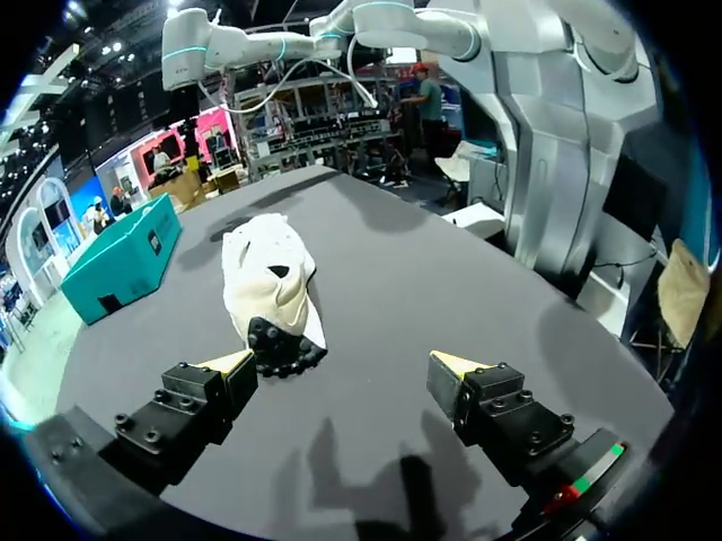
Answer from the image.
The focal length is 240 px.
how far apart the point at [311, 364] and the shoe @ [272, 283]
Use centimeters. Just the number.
10.0
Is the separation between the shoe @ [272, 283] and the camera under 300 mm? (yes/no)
yes
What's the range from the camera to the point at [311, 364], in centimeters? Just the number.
23.3
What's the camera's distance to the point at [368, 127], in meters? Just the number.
2.453
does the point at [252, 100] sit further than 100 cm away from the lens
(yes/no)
yes
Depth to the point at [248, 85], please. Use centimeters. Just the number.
180.4
